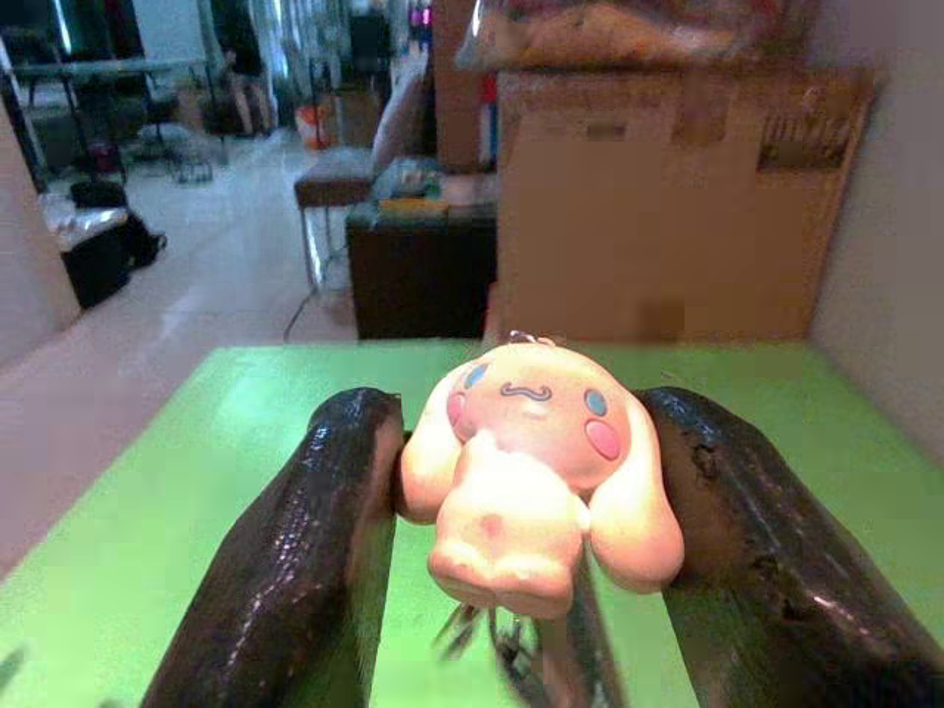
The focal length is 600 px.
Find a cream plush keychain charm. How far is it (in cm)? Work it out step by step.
Pixel: (533, 453)
Edges: (493, 349), (565, 613)
Span in pixels = √((565 − 493)² + (613 − 349)²) = 274 px
Actual span ≈ 4.0 cm
Distance = focal length × actual span / span in pixels = 600 × 4.0 / 274 = 8.8 cm
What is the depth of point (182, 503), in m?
0.414
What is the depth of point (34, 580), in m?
0.355
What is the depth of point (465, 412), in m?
0.089
